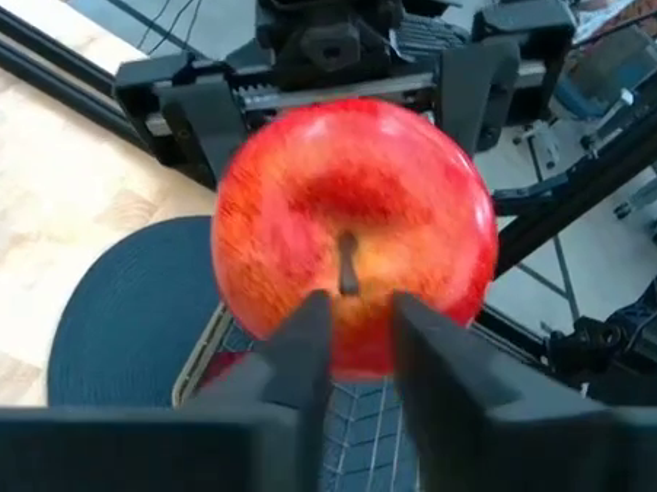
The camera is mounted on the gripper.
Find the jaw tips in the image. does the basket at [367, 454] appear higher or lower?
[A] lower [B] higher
[A] lower
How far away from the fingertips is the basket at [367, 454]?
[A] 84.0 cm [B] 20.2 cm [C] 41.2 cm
[C] 41.2 cm
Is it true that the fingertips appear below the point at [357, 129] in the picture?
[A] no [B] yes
[B] yes
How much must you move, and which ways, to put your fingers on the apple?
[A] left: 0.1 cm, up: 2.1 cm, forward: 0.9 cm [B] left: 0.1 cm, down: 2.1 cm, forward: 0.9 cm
[A] left: 0.1 cm, up: 2.1 cm, forward: 0.9 cm
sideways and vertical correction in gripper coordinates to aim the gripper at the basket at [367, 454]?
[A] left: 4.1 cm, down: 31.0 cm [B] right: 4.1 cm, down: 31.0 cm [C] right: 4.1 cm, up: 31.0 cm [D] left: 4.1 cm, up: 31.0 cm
[B] right: 4.1 cm, down: 31.0 cm
